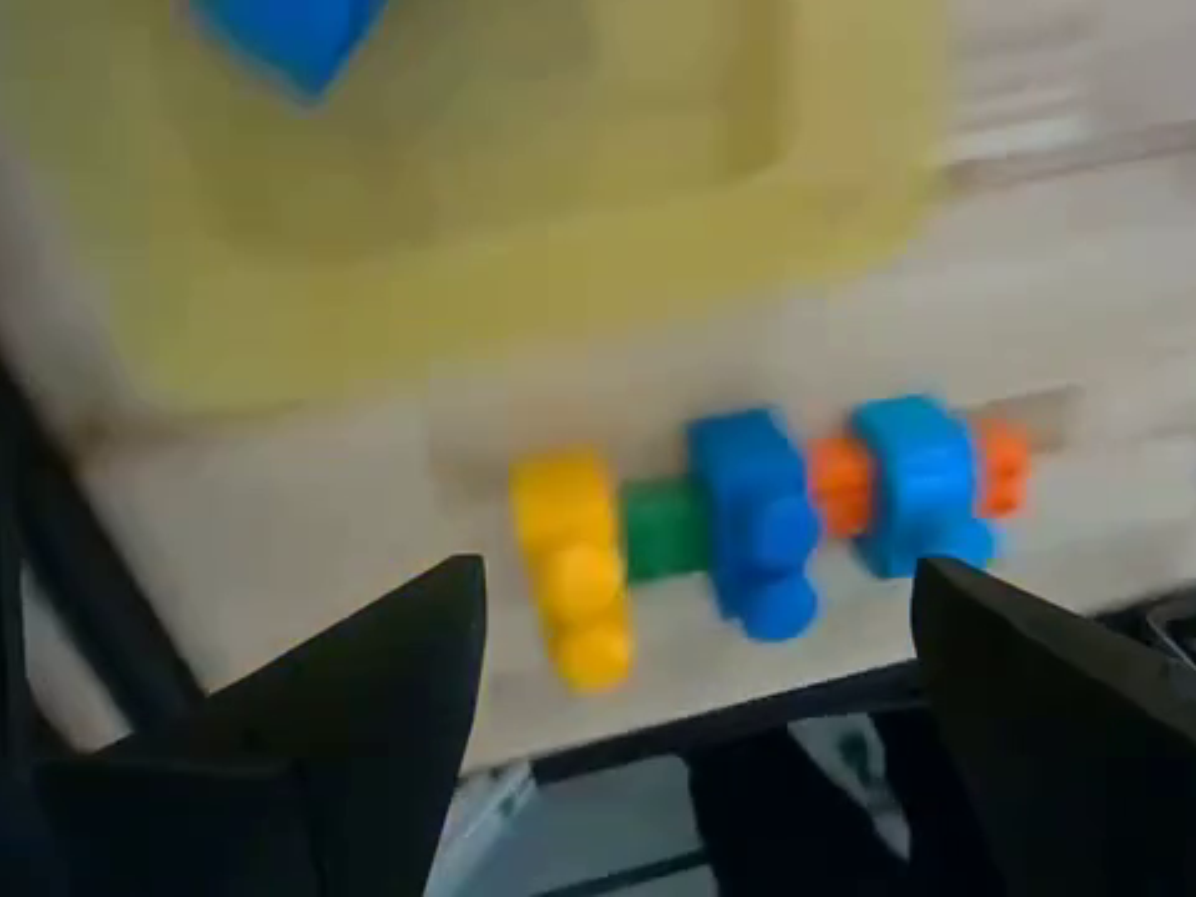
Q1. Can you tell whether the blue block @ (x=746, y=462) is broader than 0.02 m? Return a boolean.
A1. True

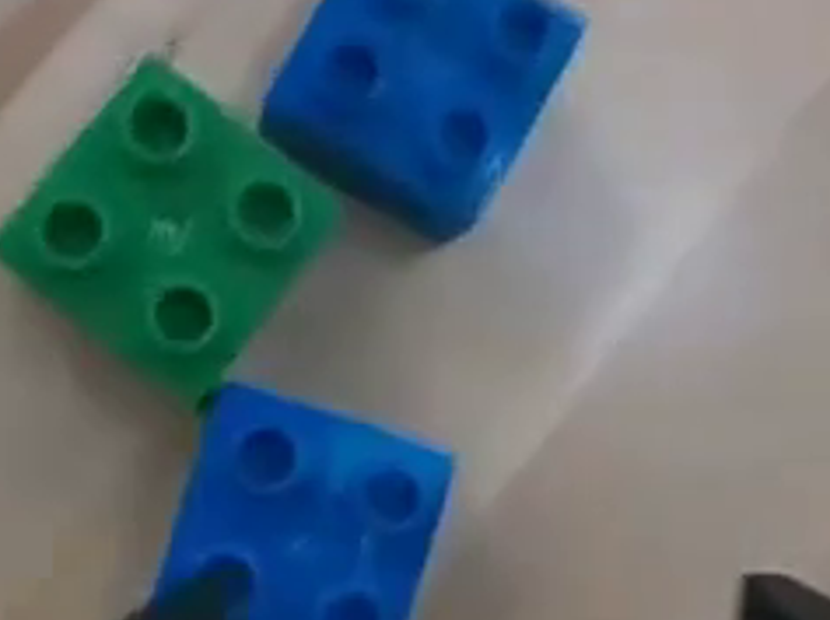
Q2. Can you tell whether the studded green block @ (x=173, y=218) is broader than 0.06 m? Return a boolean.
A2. False

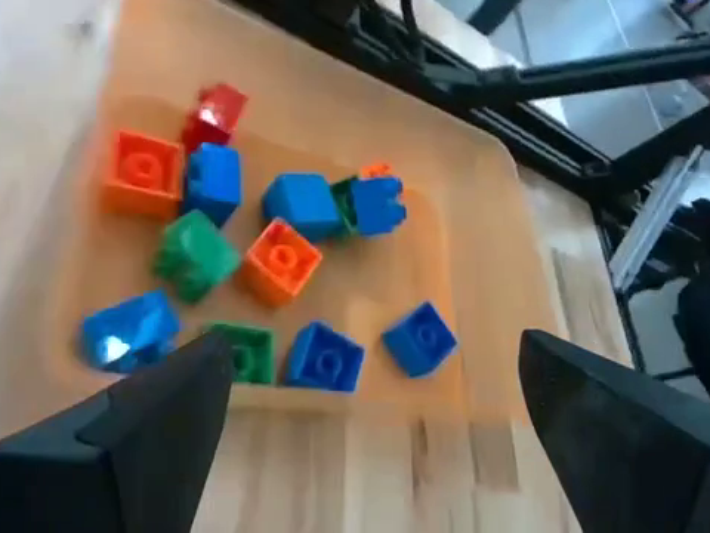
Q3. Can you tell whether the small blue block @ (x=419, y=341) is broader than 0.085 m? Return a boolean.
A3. False

